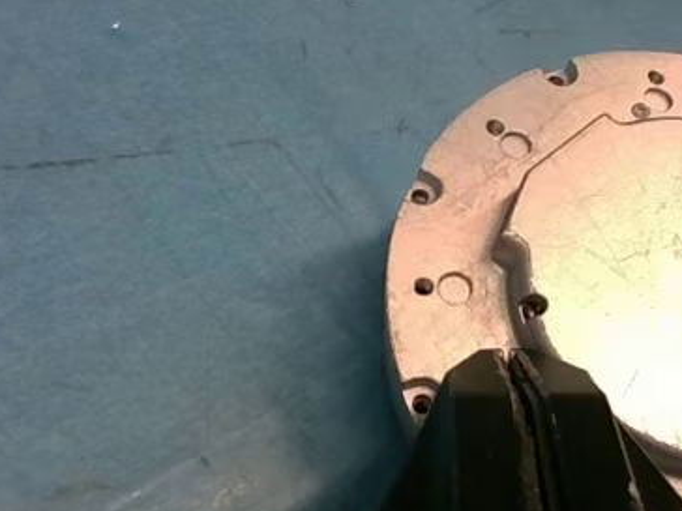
### Estimate the real-world distance between the surface at (276, 223) and the surface at (675, 15). Answer in mm. A rough figure will do.
Roughly 199 millimetres in a straight line.

### The surface at (439, 422) — depth (mm)? A rough figure will do.
The camera is 78 millimetres from the surface at (439, 422).

### How far back from the lens is the surface at (23, 298) (mm)? A rough figure will do.
I'd estimate 115 millimetres.

### So how far is the surface at (439, 422) from the surface at (549, 326) (mm)? A rough figure will do.
Approximately 33 millimetres.

### Measured from the camera, is the surface at (549, 326) farther than the surface at (276, 223)?
no

### Which is closer: the surface at (675, 15), the surface at (201, 317)?
the surface at (201, 317)

